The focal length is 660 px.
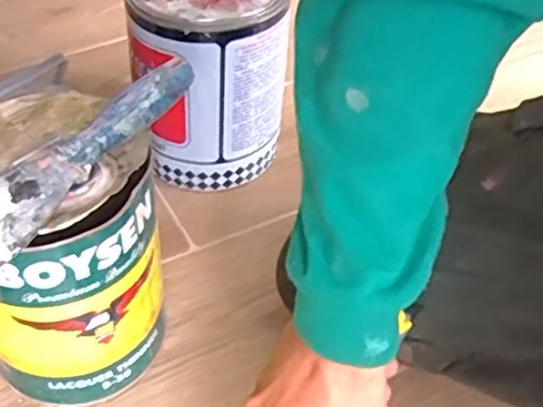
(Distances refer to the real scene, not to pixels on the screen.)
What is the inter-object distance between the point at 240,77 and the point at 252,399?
34.3 cm

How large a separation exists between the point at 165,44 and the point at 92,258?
0.879 ft

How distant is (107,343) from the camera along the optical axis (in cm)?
49.8

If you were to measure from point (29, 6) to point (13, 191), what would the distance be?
2.274 ft

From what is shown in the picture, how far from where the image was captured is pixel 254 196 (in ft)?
2.445

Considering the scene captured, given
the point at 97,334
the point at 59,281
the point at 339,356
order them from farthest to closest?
the point at 97,334 → the point at 59,281 → the point at 339,356

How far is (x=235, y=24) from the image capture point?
0.604 metres

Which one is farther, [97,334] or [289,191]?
[289,191]

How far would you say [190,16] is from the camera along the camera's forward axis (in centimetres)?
60.5

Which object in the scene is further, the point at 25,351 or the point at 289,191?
the point at 289,191

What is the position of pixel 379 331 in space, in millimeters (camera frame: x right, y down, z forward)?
(51, 62, 331)

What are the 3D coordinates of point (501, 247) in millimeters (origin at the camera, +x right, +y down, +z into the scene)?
(147, 29, 457)

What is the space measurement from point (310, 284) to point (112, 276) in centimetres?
17.4

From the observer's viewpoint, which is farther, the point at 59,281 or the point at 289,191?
the point at 289,191

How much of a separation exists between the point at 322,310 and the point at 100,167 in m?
0.188

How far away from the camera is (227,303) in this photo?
632 millimetres

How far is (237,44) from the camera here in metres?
0.608

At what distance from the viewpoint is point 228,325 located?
2.019 ft

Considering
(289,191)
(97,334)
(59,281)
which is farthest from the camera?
(289,191)

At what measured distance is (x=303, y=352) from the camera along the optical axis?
36.0 cm

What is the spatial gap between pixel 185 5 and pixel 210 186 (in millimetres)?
200

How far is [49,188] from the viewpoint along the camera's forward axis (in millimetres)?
418

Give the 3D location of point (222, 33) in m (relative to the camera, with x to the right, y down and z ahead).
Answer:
(-0.045, -0.154, 0.599)
